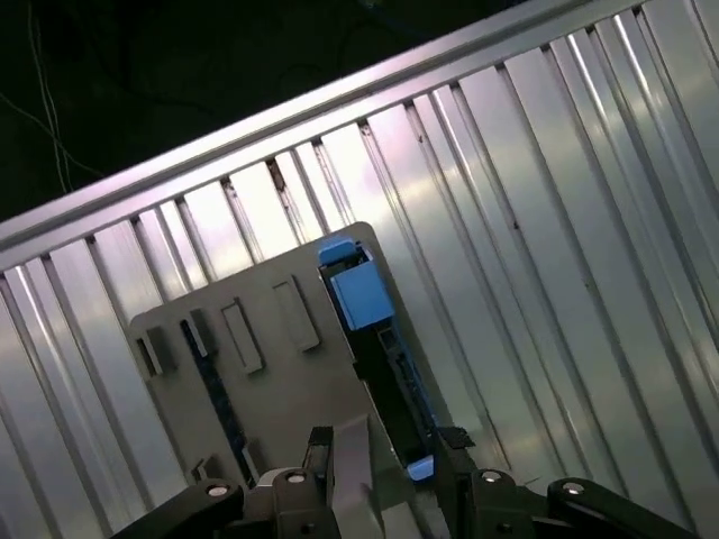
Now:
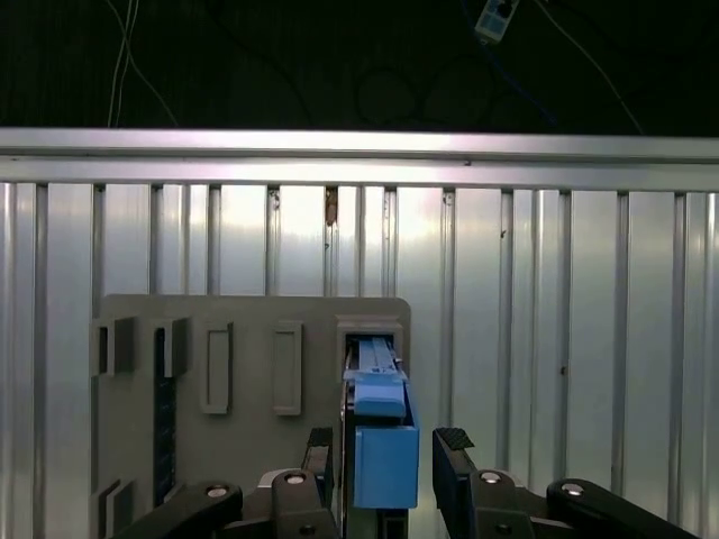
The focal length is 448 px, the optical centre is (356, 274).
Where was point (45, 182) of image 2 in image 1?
[46, 253]
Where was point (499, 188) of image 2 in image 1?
[400, 103]
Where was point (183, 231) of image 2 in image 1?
[169, 244]
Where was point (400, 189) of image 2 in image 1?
[323, 138]
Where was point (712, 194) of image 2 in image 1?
[571, 36]
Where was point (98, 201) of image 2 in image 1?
[93, 250]
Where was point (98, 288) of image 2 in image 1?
[122, 315]
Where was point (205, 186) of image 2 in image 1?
[171, 202]
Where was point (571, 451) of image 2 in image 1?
[547, 286]
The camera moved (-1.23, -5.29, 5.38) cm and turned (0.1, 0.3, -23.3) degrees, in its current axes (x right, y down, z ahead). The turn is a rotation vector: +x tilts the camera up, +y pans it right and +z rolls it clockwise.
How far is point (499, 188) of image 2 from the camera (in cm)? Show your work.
Match in image 1: (400, 103)
Lens distortion: small
Corrected for the turn = (400, 103) rotated by (-0.1, -0.3, 23.3) degrees = (461, 135)
Disparity in y = 135 − 188 = -53 px
Pixels from centre = 135 − 274 = -139 px
Depth = (focal length × move down − pixels from centre × move ahead) ÷ disparity = (448 × (-5.29) − (-139) × 5.38) ÷ (-53) = (-2369.92 − (-747.82)) ÷ (-53) = -1622.1 ÷ (-53) = 30.6 cm
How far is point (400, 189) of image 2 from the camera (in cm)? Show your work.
Match in image 1: (323, 138)
Lens distortion: small
Corrected for the turn = (323, 138) rotated by (-0.1, -0.3, 23.3) degrees = (377, 136)
Disparity in y = 136 − 189 = -53 px
Pixels from centre = 136 − 274 = -138 px
Depth = (focal length × move down − pixels from centre × move ahead) ÷ disparity = (448 × (-5.29) − (-138) × 5.38) ÷ (-53) = (-2369.92 − (-742.44)) ÷ (-53) = -1627.48 ÷ (-53) = 30.7 cm
